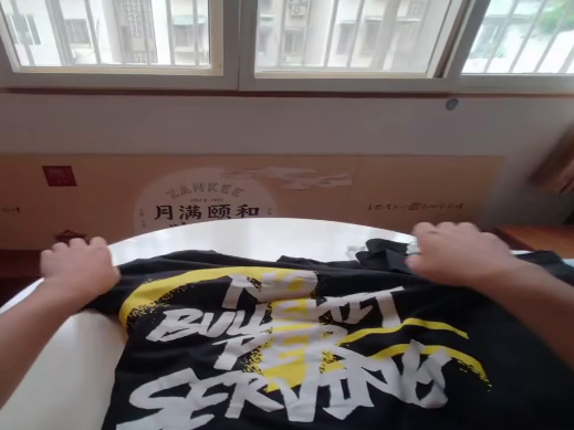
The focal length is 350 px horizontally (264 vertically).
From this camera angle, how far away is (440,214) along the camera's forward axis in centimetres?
171.2

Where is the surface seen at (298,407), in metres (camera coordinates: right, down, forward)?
(0.011, 0.233, 0.301)

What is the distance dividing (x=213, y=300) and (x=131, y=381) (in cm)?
16.4

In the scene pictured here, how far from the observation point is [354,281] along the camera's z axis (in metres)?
0.465

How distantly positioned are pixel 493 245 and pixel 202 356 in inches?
12.87

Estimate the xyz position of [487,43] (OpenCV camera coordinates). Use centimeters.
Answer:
(86.6, -99.9, 188.9)

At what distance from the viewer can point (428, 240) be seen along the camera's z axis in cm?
41.5

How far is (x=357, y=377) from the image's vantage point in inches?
13.81

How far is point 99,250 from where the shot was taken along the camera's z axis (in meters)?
0.405

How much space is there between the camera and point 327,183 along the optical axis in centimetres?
148.5

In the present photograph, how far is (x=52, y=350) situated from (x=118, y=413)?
0.410 ft

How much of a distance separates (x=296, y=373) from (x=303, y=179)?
3.877 ft

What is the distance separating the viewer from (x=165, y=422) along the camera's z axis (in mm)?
271

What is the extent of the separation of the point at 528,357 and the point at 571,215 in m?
1.655

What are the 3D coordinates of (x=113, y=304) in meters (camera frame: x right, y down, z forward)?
(-0.221, 0.151, 0.409)

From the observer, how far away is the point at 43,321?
0.270m

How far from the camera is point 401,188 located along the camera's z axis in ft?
5.155
